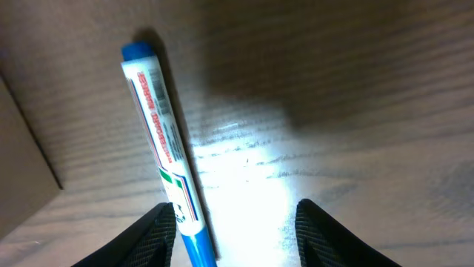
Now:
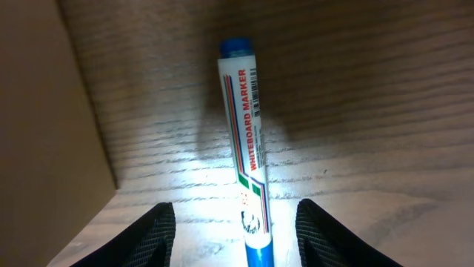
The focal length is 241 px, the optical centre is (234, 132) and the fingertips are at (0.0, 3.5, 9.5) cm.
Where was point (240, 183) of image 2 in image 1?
[163, 177]
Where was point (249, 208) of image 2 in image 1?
[175, 199]
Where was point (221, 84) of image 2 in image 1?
[129, 86]
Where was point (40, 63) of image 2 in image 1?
out of view
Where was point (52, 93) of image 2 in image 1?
out of view
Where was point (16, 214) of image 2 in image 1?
out of view
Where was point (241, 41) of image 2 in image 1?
[137, 44]
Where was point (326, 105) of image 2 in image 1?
[236, 99]
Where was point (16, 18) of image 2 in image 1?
out of view
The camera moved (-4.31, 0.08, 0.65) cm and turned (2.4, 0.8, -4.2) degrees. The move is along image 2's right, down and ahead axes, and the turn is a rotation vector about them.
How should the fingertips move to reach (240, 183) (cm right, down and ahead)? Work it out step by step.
Same point in image 1: (163, 177)
Lens distortion: small
Without the rotation = (163, 177) rotated by (-2.4, -0.8, 4.2) degrees = (155, 182)
Disparity in x = 155 - 240 = -85 px
Pixels from centre = 155 - 234 = -79 px
Depth = (focal length * move right - pixels from centre * move ahead) / disparity = (241 * (-4.31) - (-79) * 0.65) / (-85) = (-1038.71 - (-51.35)) / (-85) = -987.36 / (-85) = 11.6 cm
Right of the camera = (x - centre x) * depth / focal length = (240 - 234) * 11.6 / 241 = 0.3 cm
Down from the camera = (y - centre y) * depth / focal length = (183 - 132) * 11.6 / 241 = 2.5 cm
From the fingertips = (right, down, depth) - fingertips = (0.3, 2.5, 11.6) - (0.0, 3.5, 9.5) = (0.3, -1.0, 2.1) cm
Is that point where the fingertips would close? no
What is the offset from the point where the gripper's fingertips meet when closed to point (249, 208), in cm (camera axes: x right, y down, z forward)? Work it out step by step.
Same point in image 1: (175, 199)
Lens distortion: small
Without the rotation = (175, 199) rotated by (-2.4, -0.8, 4.2) degrees = (165, 206)
Disparity in x = 165 - 249 = -84 px
Pixels from centre = 165 - 234 = -69 px
Depth = (focal length * move right - pixels from centre * move ahead) / disparity = (241 * (-4.31) - (-69) * 0.65) / (-84) = (-1038.71 - (-44.85)) / (-84) = -993.86 / (-84) = 11.8 cm
Right of the camera = (x - centre x) * depth / focal length = (249 - 234) * 11.8 / 241 = 0.7 cm
Down from the camera = (y - centre y) * depth / focal length = (208 - 132) * 11.8 / 241 = 3.7 cm
From the fingertips = (right, down, depth) - fingertips = (0.7, 3.7, 11.8) - (0.0, 3.5, 9.5) = (0.7, 0.2, 2.3) cm
Is that point where the fingertips would close? no
